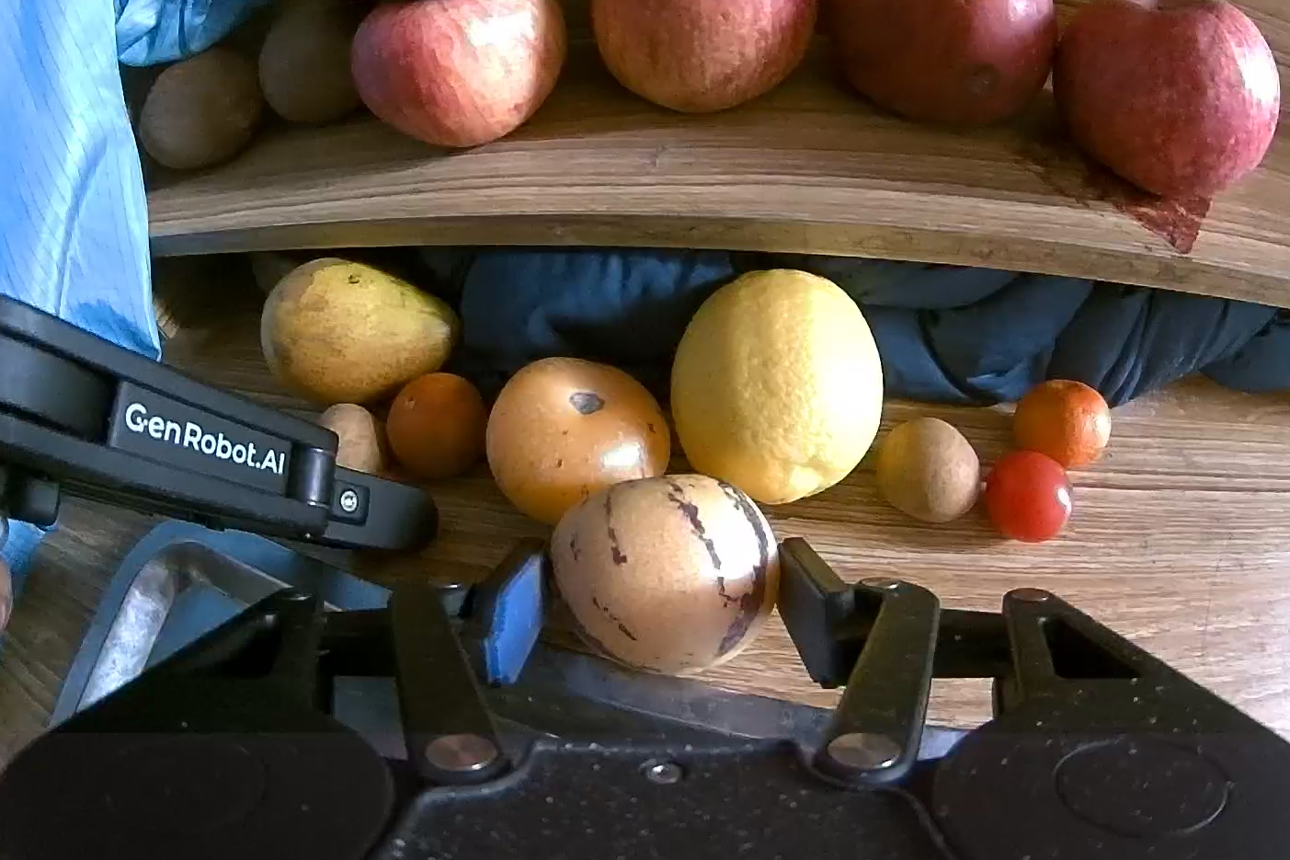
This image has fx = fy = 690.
Q: Assuming the camera doesn't move, which way should the dark blue cloth at (979, 338) be pushed sideways so it sits in the horizontal centre of the image?
[A] right [B] left
A: B
Q: Would a 4 inches gap between the fingers be wide enough for the fruit at (775, 374)?
[A] No [B] Yes
A: B
Q: In this photo, which way must the fruit at (775, 374) travel vertically to reach the wooden tray at (805, 167): up or down?
[A] up [B] down
A: A
Q: For the dark blue cloth at (979, 338), the stationary target, which direction must the fruit at (775, 374) be moved horizontally in the image?
[A] left [B] right
A: B
Q: Which vertical direction in the frame gets the wooden tray at (805, 167) over to the dark blue cloth at (979, 338)?
[A] down [B] up
A: A
